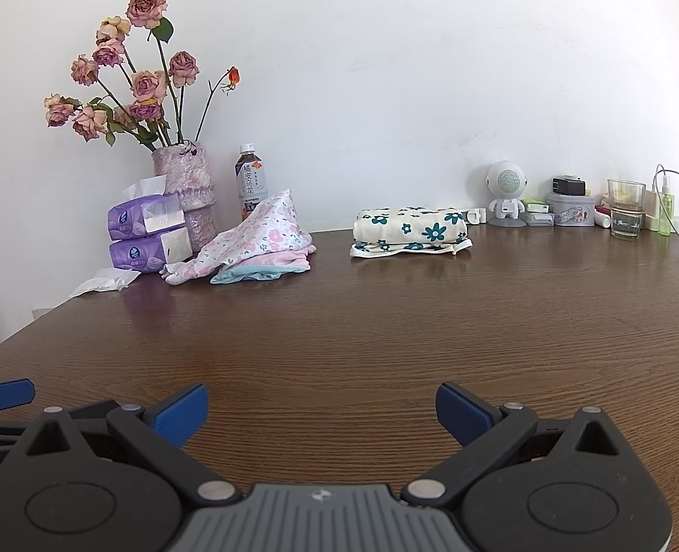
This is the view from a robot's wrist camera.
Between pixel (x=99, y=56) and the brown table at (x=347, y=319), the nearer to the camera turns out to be the brown table at (x=347, y=319).
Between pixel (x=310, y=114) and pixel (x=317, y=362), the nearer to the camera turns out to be pixel (x=317, y=362).
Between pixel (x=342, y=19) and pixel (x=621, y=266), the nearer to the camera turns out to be pixel (x=621, y=266).
